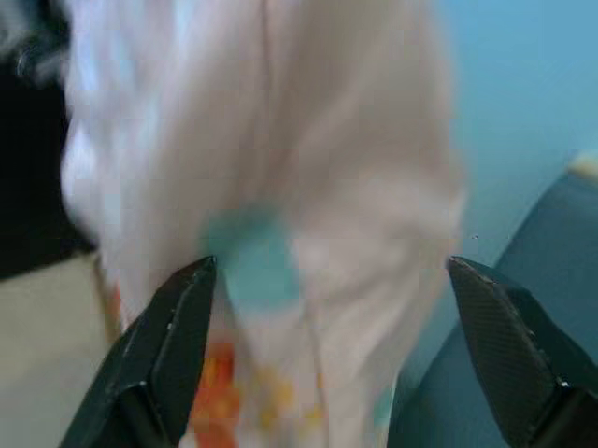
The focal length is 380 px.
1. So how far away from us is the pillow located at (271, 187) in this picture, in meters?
0.104 meters.
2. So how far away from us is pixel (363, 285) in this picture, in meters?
0.127 meters.
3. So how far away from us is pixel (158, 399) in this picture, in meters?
0.067 meters.
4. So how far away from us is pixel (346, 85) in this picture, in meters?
0.094 meters.
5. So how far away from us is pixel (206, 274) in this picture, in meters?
0.093 meters.
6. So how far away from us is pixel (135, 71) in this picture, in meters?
0.085 meters.
